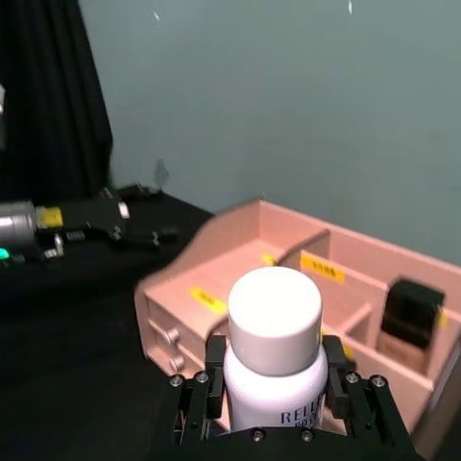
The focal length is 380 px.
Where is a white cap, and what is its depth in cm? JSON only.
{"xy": [275, 302], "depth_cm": 13.5}
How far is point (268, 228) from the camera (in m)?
0.48
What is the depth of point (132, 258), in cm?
61.3
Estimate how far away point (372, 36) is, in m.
0.46
